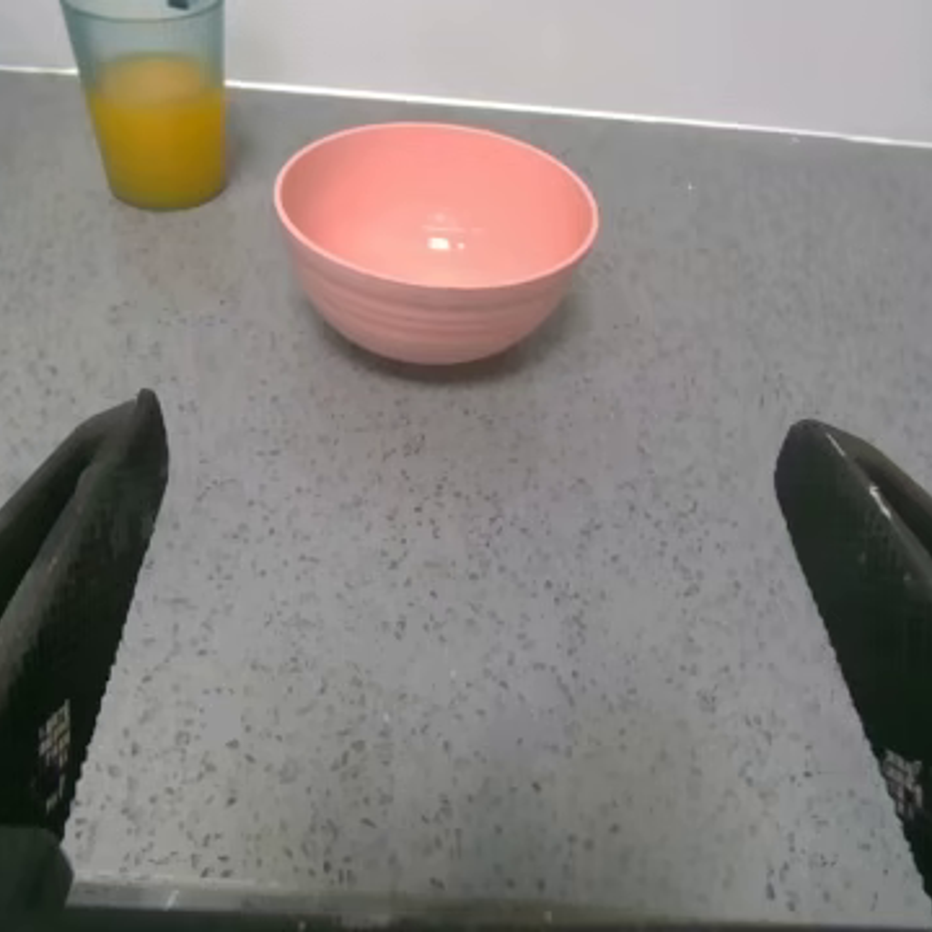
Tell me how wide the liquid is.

7.0 centimetres.

